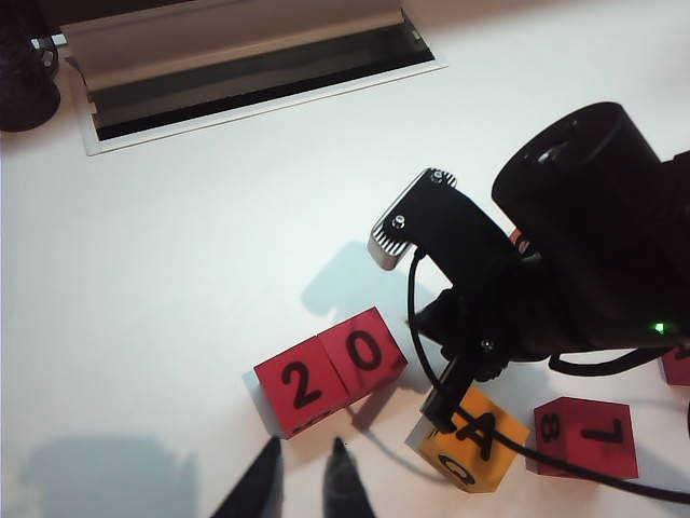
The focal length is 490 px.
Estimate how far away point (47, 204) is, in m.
0.45
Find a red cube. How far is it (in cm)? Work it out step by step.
Location: (300, 382)
Opposite edges: (283, 351), (319, 420)
Apparent span = sqrt((319 - 283)**2 + (420 - 351)**2) = 78 px
Actual span ~ 5.4 cm
Distance = focal length * actual span / apparent span = 490 * 5.4 / 78 = 33.9 cm
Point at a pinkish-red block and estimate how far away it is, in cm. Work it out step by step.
Location: (583, 432)
Opposite edges: (583, 466), (591, 400)
Apparent span = sqrt((591 - 583)**2 + (466 - 400)**2) = 66 px
Actual span ~ 4.7 cm
Distance = focal length * actual span / apparent span = 490 * 4.7 / 66 = 34.9 cm
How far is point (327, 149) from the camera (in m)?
0.50
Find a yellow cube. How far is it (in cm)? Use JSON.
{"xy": [475, 461], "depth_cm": 33.4}
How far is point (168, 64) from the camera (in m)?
0.53
